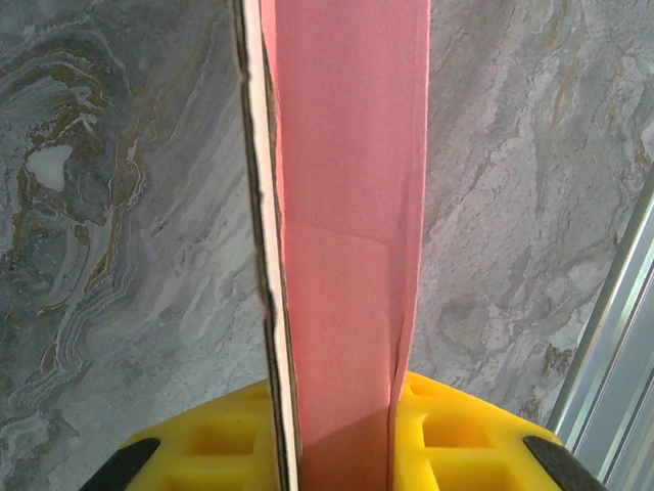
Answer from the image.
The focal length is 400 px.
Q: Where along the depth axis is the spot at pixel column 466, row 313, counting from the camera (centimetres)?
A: About 21.8 cm.
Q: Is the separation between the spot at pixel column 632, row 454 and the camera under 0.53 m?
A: yes
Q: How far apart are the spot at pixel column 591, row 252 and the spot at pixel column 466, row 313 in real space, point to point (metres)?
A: I'd say 0.078 m.
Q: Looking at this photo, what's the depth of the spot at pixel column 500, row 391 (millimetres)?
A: Roughly 228 mm.
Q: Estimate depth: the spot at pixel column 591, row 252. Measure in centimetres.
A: About 22.1 cm.
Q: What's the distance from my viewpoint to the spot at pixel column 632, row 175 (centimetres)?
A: About 21.6 cm.
